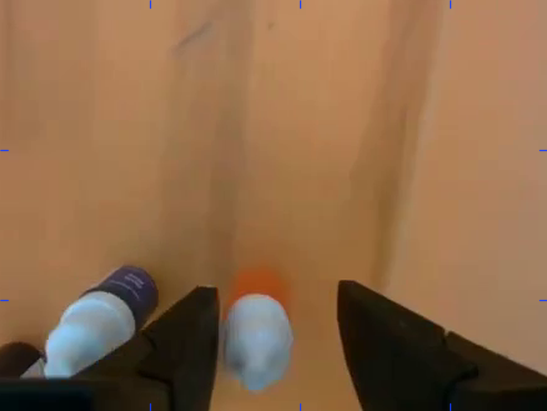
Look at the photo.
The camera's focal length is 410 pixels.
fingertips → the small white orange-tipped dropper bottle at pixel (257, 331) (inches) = 0.7
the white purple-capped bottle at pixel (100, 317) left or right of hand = left
